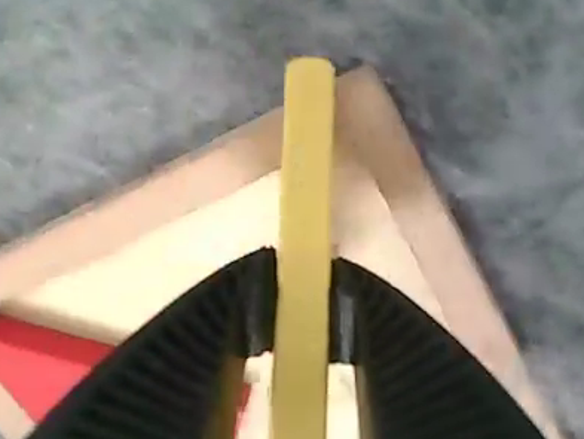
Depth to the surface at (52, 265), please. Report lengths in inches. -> 6.1 in
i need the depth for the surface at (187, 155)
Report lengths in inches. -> 5.6 in
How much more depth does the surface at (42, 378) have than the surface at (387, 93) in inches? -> 1.5 in
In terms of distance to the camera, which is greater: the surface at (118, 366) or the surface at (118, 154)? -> The surface at (118, 154)
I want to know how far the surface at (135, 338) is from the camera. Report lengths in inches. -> 4.1 in
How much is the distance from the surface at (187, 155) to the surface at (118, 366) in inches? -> 2.2 in
